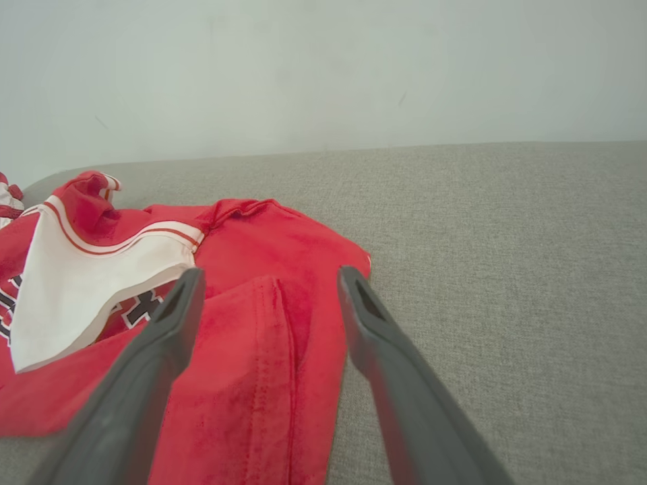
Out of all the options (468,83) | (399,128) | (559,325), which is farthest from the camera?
(399,128)

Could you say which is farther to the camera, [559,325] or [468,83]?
[468,83]

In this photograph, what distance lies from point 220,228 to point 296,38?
315 millimetres

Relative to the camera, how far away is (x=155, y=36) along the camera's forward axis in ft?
1.519

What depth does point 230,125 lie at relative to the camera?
1.755 feet

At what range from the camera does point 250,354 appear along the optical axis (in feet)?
0.504

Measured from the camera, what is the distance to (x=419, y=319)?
0.185m

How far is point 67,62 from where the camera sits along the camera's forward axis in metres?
0.521

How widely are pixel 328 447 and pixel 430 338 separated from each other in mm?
73

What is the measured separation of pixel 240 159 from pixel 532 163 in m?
0.290

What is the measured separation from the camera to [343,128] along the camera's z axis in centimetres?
50.1

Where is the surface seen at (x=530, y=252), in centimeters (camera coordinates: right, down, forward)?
(12.3, 0.6, 21.1)

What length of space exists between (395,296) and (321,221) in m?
0.087

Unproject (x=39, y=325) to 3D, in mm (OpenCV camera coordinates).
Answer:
(-173, 51, 180)

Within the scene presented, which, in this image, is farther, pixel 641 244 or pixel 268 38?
pixel 268 38

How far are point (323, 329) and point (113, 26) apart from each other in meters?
0.578

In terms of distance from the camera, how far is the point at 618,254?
20.3 cm

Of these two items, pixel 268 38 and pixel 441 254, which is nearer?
pixel 441 254

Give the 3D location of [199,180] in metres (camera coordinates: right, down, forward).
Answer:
(-0.137, -0.069, 0.352)

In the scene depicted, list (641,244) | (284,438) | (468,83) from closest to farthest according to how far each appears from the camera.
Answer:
(284,438) < (641,244) < (468,83)

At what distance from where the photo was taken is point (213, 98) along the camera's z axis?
510 mm

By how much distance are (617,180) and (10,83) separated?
3.078ft

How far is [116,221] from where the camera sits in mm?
270
